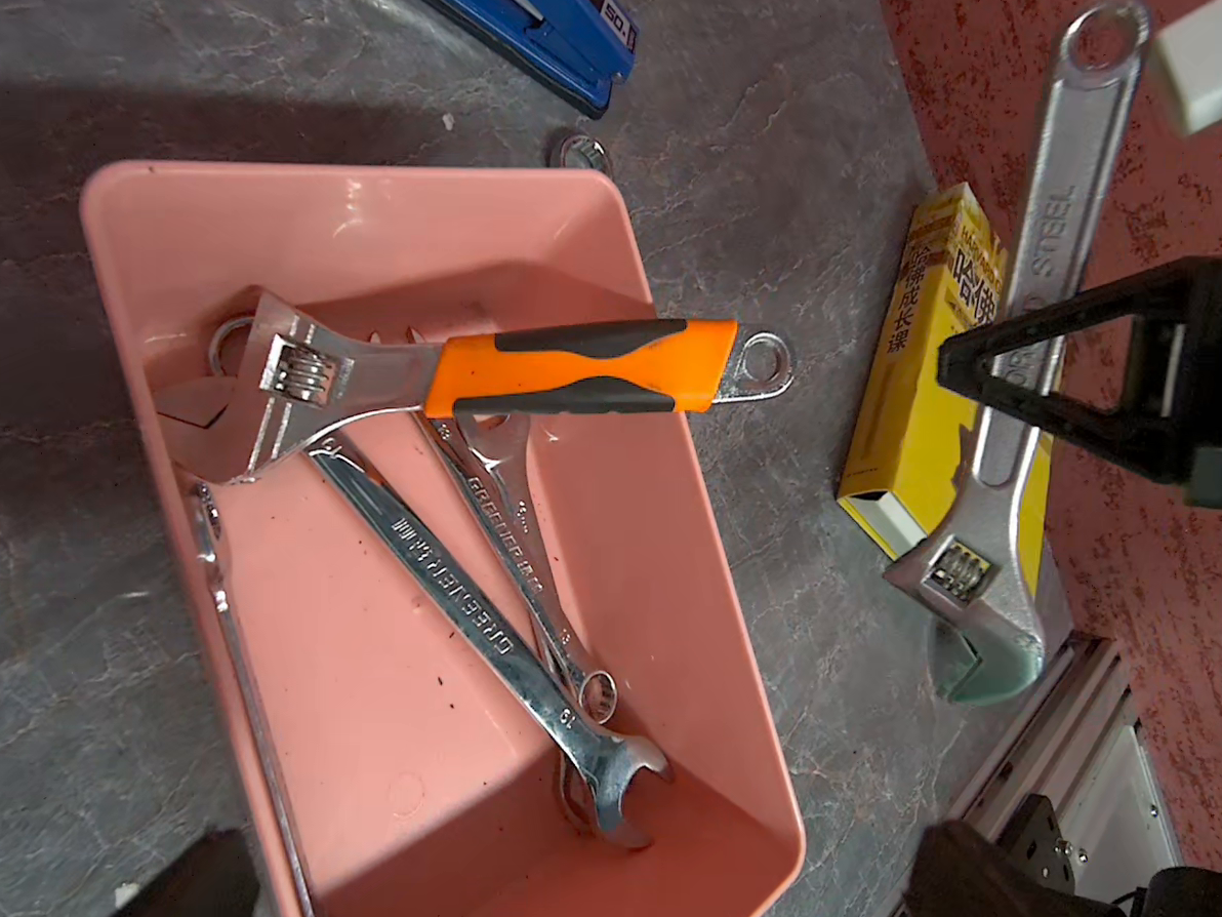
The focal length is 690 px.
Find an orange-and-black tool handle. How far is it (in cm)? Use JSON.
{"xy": [636, 363], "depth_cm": 22.1}
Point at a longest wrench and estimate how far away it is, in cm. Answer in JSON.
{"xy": [964, 577], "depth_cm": 28.4}
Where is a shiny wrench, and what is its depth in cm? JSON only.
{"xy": [608, 757], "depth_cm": 26.1}
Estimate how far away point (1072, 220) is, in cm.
23.4
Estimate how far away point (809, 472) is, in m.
0.41
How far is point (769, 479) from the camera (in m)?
0.39
